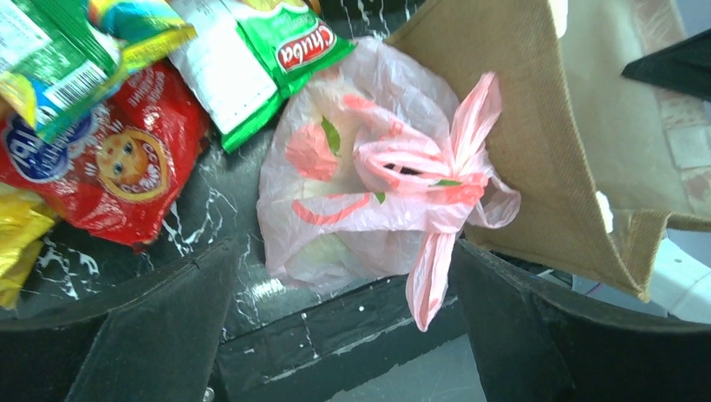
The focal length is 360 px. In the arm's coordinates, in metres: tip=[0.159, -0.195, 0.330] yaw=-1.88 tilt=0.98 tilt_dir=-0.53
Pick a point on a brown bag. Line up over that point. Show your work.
Brown bag: pixel (628, 150)
Spot straight below the gripper: (276, 237)
Error right in the image ≈ 0.330 m
Error up in the image ≈ 0.088 m
Image right, in the arm's axes = (cos(yaw), sin(yaw)) = (cos(-1.88), sin(-1.88)) = (-0.304, -0.953)
Image up, in the arm's axes = (-sin(yaw), cos(yaw)) = (0.953, -0.304)
Move = error right · image right + error up · image up = 0.330 · (-0.304, -0.953) + 0.088 · (0.953, -0.304) = (-0.016, -0.341) m
New position = tip + move = (0.159, -0.195) + (-0.016, -0.341) = (0.143, -0.536) m
Length of the move = √((-0.016)² + (-0.341)²) = 0.341 m
Already lined up (within 0.02 m)? 0.341 ≥ 0.02, so no
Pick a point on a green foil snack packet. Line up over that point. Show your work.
Green foil snack packet: pixel (265, 43)
Spot straight below the gripper: (276, 237)
Error right in the image ≈ -0.018 m
Error up in the image ≈ 0.186 m
Image right, in the arm's axes = (cos(yaw), sin(yaw)) = (cos(-1.88), sin(-1.88)) = (-0.304, -0.953)
Image up, in the arm's axes = (-sin(yaw), cos(yaw)) = (0.953, -0.304)
Move = error right · image right + error up · image up = -0.018 · (-0.304, -0.953) + 0.186 · (0.953, -0.304) = (0.183, -0.039) m
New position = tip + move = (0.159, -0.195) + (0.183, -0.039) = (0.342, -0.234) m
Length of the move = √(0.183² + (-0.039)²) = 0.187 m
Already lined up (within 0.02 m)? 0.187 ≥ 0.02, so no
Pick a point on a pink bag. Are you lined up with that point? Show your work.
Pink bag: pixel (374, 180)
Spot straight below the gripper: (276, 237)
Error right in the image ≈ 0.073 m
Error up in the image ≈ 0.051 m
Image right, in the arm's axes = (cos(yaw), sin(yaw)) = (cos(-1.88), sin(-1.88)) = (-0.304, -0.953)
Image up, in the arm's axes = (-sin(yaw), cos(yaw)) = (0.953, -0.304)
Move = error right · image right + error up · image up = 0.073 · (-0.304, -0.953) + 0.051 · (0.953, -0.304) = (0.026, -0.085) m
New position = tip + move = (0.159, -0.195) + (0.026, -0.085) = (0.185, -0.280) m
Length of the move = √(0.026² + (-0.085)²) = 0.089 m
Lined up (within 0.02 m)? 0.089 ≥ 0.02, so no
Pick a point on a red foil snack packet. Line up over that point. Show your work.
Red foil snack packet: pixel (110, 173)
Spot straight below the gripper: (276, 237)
Error right in the image ≈ -0.153 m
Error up in the image ≈ 0.058 m
Image right, in the arm's axes = (cos(yaw), sin(yaw)) = (cos(-1.88), sin(-1.88)) = (-0.304, -0.953)
Image up, in the arm's axes = (-sin(yaw), cos(yaw)) = (0.953, -0.304)
Move = error right · image right + error up · image up = -0.153 · (-0.304, -0.953) + 0.058 · (0.953, -0.304) = (0.102, 0.128) m
New position = tip + move = (0.159, -0.195) + (0.102, 0.128) = (0.261, -0.067) m
Length of the move = √(0.102² + 0.128²) = 0.164 m
Already lined up (within 0.02 m)? 0.164 ≥ 0.02, so no
